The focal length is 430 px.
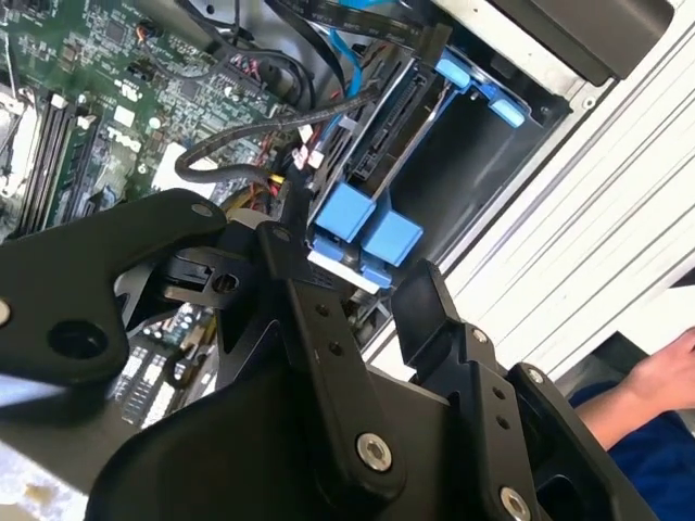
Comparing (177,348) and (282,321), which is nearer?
(282,321)

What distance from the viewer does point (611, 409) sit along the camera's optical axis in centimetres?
61.5

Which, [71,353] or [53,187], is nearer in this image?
[71,353]

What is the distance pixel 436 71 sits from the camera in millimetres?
191

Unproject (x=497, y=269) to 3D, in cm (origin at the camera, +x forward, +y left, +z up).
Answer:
(41.1, -14.5, -1.1)

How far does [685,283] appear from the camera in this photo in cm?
47.4

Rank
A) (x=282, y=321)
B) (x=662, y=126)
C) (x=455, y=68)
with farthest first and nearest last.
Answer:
(x=662, y=126)
(x=455, y=68)
(x=282, y=321)

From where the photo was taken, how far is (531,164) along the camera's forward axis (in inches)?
7.53

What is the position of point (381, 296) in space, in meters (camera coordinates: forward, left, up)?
(0.260, -0.022, -0.023)

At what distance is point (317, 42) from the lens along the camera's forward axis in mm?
215

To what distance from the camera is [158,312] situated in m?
0.096

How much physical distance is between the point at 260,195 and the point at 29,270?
22.5 cm

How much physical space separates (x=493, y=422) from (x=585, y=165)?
33.8 centimetres

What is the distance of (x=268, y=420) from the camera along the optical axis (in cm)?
7.0

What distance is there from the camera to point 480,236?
0.211 metres

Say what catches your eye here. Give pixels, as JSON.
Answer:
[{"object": "black wire", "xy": [255, 131]}, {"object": "blue wire", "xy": [346, 51]}]

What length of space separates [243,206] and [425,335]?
0.665 ft

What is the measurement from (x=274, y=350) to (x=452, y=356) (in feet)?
0.168
